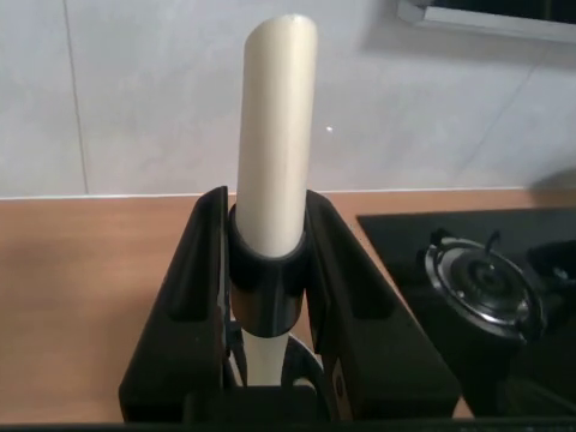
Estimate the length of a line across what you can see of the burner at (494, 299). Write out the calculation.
True span: about 20.4 cm
Opposite edges: (444, 236), (525, 338)
Span in the image = sqrt((525 - 444)^2 + (338 - 236)^2) = 130 px
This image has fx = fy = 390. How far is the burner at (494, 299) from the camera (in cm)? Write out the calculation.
Distance = focal length * true span / span in the image = 390 * 20.4 / 130 = 61.2 cm
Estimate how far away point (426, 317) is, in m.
0.573
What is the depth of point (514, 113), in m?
0.734
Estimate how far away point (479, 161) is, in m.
0.820
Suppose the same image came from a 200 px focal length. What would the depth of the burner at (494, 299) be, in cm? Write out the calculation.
Distance = focal length * true span / span in the image = 200 * 20.4 / 130 = 31.4 cm
